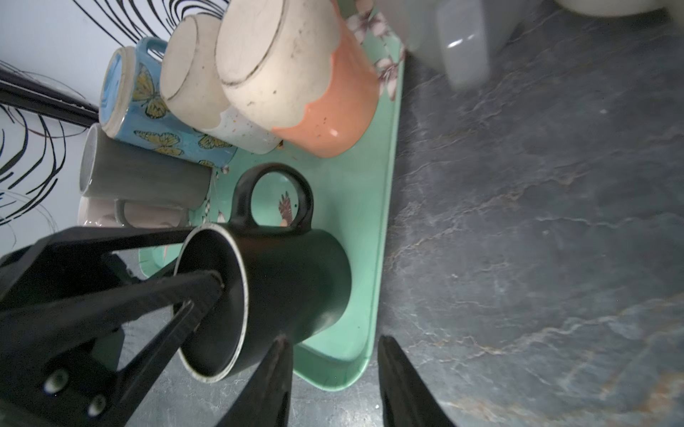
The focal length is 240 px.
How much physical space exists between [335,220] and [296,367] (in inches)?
4.57

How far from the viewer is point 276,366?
76 mm

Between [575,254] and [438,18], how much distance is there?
0.417 ft

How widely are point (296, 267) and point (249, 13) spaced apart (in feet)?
0.486

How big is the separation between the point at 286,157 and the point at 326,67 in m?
0.120

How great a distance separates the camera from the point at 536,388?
126mm

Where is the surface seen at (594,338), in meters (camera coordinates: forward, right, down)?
(0.116, 0.127, 0.057)

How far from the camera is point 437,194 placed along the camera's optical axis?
16.3 centimetres

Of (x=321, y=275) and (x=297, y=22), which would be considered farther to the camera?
(x=321, y=275)

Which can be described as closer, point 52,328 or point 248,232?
point 52,328

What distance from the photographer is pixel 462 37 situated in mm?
84

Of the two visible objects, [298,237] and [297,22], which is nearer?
[297,22]

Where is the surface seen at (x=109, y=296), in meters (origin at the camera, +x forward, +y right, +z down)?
(0.101, -0.095, 0.033)

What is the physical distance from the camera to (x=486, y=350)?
0.458ft

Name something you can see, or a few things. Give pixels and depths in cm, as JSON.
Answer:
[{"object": "mug", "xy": [296, 277], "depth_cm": 14.2}]

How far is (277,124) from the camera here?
6.29 inches

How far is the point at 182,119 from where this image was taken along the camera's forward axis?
20.7 cm

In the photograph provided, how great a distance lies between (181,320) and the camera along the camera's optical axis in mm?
119
